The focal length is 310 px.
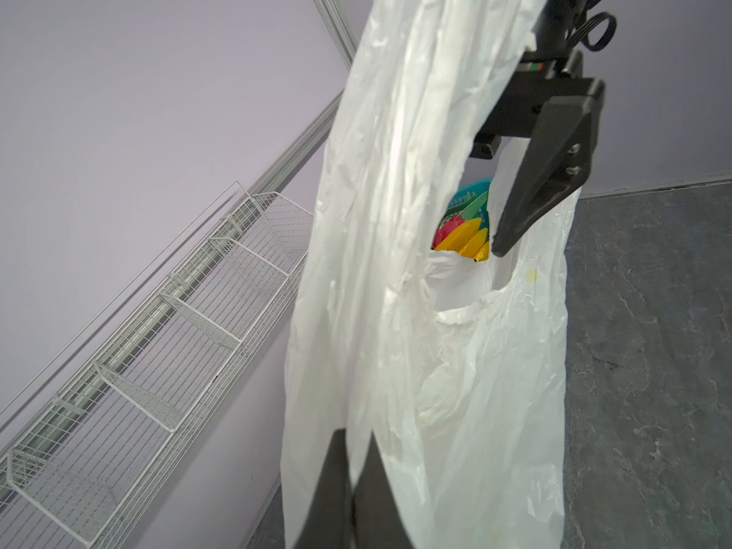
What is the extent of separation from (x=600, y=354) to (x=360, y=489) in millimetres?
526

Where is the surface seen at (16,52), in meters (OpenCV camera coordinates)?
(-0.431, -0.255, 0.350)

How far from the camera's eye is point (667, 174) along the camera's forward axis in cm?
62.5

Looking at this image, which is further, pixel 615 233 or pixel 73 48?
pixel 615 233

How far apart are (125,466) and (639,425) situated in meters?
0.688

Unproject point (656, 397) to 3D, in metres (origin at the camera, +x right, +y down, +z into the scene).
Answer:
(0.357, 0.142, 0.407)

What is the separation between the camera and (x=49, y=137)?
0.371 metres

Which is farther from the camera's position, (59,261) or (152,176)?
(152,176)

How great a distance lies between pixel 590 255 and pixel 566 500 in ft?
1.258

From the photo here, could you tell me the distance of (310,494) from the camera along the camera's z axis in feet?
0.373

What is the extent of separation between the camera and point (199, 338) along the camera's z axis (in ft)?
1.668

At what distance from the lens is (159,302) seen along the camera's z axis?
45.4cm

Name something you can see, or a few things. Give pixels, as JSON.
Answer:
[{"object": "plastic bag", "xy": [425, 332]}]

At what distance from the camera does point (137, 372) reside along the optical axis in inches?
17.43

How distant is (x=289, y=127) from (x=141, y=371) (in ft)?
1.634

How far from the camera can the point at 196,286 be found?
0.500m

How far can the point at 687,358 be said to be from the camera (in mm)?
418

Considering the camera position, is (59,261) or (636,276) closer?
(59,261)
